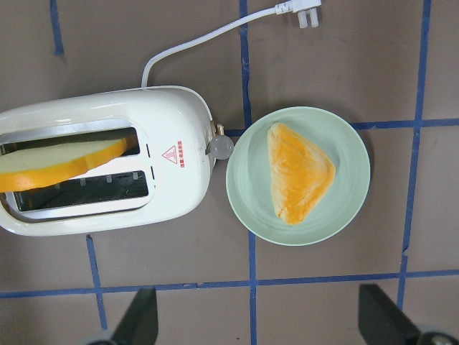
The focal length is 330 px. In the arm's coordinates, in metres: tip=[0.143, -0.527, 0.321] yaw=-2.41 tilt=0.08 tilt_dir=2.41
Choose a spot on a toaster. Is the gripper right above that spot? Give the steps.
Toaster: pixel (156, 182)
Where the gripper would land: (237, 172)
Error right in the image ≈ -0.081 m
Error up in the image ≈ 0.019 m, ignoring height (the point only appears below the landing spot because of the viewpoint)
Image right, in the arm's axes = (cos(yaw), sin(yaw)) = (cos(-2.41), sin(-2.41)) = (-0.744, -0.668)
Image up, in the arm's axes = (-sin(yaw), cos(yaw)) = (0.668, -0.744)
Move = error right × image right + error up × image up = -0.081 × (-0.744, -0.668) + 0.019 × (0.668, -0.744) = (0.073, 0.040) m
Goal = tip + move = (0.143, -0.527) + (0.073, 0.040) = (0.216, -0.487) m
Distance to move = √(0.073² + 0.040²) = 0.083 m
Lined up (within 0.02 m)? 0.083 ≥ 0.02, so no
